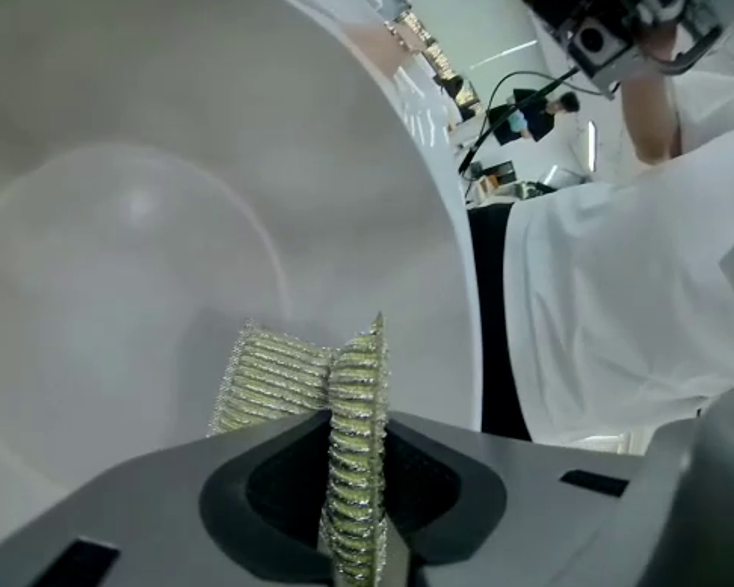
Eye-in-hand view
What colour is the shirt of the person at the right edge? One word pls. White
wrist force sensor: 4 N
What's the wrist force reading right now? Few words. 4 N at the wrist
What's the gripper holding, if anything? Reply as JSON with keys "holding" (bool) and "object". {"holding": true, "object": "ribbed yellow-green and silver scouring pad"}
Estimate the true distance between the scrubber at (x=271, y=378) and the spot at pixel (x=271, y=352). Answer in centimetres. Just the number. 1.3
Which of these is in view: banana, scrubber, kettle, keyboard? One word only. scrubber
